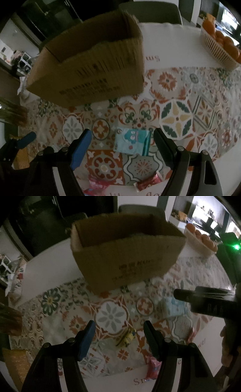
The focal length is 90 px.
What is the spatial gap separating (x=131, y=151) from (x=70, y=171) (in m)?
0.136

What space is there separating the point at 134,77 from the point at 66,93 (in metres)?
0.137

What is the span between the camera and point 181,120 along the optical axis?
7.17 inches

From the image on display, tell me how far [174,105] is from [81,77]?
20.4cm

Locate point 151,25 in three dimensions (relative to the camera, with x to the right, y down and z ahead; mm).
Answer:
(139, -337, 327)

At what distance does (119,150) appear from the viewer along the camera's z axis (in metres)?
0.165

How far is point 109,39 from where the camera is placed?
212 mm

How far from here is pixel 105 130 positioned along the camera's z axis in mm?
212

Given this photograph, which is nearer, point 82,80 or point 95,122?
point 82,80

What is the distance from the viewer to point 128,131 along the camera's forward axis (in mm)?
175

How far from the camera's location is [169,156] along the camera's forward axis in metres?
0.063

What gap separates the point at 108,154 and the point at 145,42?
1.196 ft

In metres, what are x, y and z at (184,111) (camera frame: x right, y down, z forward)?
(0.152, 0.030, 0.187)

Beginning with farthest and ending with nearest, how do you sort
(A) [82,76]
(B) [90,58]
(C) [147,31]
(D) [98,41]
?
(C) [147,31] > (D) [98,41] > (A) [82,76] > (B) [90,58]

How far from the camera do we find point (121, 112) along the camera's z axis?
0.220m

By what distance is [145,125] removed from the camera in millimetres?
198

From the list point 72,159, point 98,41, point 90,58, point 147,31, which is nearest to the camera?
point 72,159

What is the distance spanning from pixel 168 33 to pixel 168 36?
3.1cm

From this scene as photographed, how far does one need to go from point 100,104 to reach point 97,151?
12.1 cm

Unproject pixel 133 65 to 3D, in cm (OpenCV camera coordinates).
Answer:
(1.8, -4.4, 12.4)

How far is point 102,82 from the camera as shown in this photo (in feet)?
0.512

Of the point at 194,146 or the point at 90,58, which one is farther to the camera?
the point at 194,146

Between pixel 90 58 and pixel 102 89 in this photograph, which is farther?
pixel 102 89
